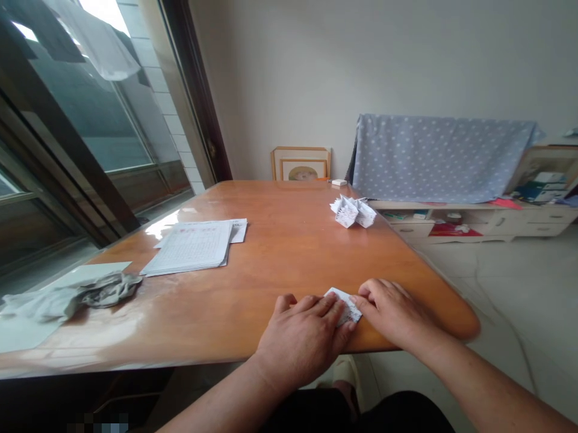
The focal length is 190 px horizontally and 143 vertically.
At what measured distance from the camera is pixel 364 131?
124.8 cm

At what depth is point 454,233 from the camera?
167.4 centimetres

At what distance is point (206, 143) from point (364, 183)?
114.3cm

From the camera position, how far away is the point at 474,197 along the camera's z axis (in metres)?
1.498

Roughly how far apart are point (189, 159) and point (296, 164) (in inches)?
31.97

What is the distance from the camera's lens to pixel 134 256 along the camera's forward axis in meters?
0.545

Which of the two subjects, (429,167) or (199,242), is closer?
(199,242)

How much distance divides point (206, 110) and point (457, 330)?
1661 mm

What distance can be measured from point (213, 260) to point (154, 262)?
0.435 feet

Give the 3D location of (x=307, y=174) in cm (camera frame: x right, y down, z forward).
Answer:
(16.7, -47.9, 165.9)

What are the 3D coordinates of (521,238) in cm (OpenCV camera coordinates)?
(247.4, 31.3, 168.8)

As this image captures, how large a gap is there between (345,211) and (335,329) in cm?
41.2

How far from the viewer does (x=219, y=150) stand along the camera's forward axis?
1.437m

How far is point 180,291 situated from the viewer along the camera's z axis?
404 millimetres

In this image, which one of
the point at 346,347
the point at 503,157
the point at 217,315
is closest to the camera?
the point at 346,347

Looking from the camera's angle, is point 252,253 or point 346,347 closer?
point 346,347

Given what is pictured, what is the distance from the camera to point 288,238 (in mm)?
565

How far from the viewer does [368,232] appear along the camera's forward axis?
584mm

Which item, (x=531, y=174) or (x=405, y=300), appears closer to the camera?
(x=405, y=300)

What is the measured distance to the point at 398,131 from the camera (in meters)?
1.249

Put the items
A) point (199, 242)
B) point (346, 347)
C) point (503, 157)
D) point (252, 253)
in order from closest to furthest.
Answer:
point (346, 347) < point (252, 253) < point (199, 242) < point (503, 157)

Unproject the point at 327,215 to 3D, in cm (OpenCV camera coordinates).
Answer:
(15.1, -0.6, 72.0)

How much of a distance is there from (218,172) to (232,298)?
1341 mm
